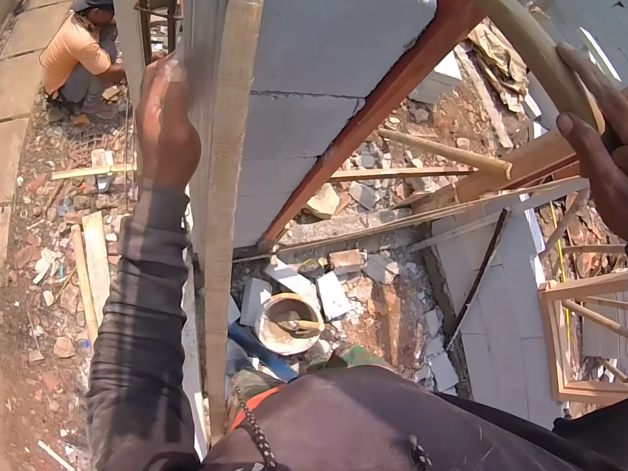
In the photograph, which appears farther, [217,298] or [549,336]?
[549,336]

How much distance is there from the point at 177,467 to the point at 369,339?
57.76 inches

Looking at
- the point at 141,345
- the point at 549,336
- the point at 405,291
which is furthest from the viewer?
the point at 405,291

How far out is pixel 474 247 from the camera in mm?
1416

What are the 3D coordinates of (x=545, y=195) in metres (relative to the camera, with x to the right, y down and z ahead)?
(0.975, -0.178, 1.180)

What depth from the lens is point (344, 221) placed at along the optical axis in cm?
156.2

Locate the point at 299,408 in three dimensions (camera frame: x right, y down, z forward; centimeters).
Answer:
(-1.4, 18.8, 33.7)

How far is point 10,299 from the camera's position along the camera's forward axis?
4.030 feet

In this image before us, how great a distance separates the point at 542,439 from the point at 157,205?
1.402 ft

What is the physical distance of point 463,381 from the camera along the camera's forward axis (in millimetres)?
1661

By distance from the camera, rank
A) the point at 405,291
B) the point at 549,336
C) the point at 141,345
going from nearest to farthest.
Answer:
the point at 141,345
the point at 549,336
the point at 405,291

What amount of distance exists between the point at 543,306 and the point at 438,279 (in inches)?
26.35

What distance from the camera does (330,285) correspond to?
156.5cm

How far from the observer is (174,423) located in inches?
11.34

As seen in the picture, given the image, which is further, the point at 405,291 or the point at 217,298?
the point at 405,291

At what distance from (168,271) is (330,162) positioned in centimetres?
40.8

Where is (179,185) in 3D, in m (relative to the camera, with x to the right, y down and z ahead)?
(-0.133, -0.051, 0.318)

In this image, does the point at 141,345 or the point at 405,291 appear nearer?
the point at 141,345

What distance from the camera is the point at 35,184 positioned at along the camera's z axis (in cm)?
143.6

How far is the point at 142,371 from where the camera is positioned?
0.307 meters

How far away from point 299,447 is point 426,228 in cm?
165.4

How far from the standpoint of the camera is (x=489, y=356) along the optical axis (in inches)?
56.93

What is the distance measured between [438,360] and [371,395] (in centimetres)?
157.8
